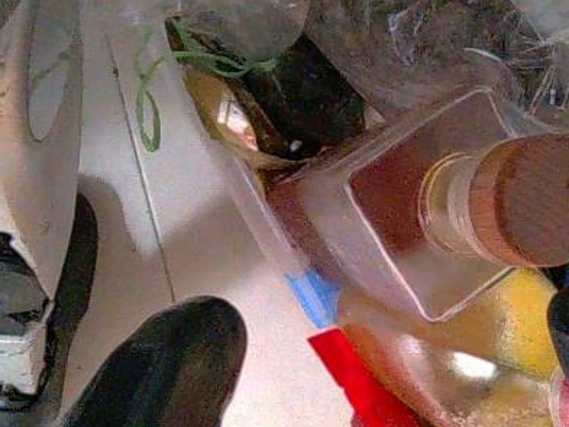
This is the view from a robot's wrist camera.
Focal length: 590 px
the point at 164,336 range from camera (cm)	8.1
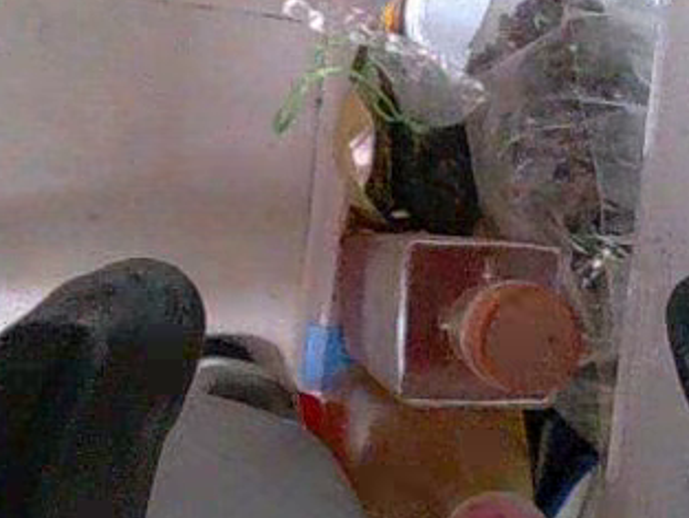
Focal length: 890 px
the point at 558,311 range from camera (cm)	32.4
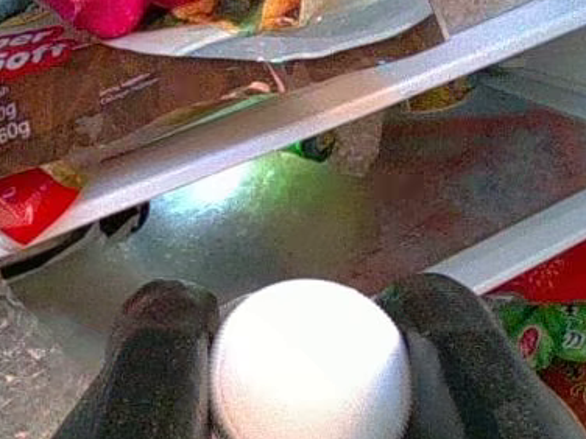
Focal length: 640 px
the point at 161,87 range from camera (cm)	21.0
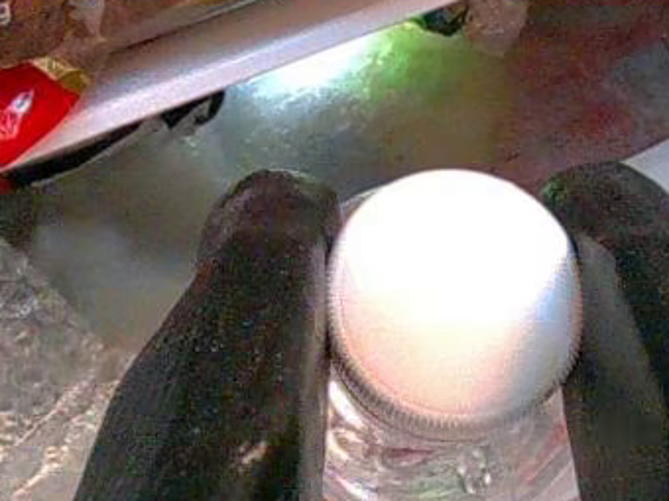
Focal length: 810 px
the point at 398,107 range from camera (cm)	50.1
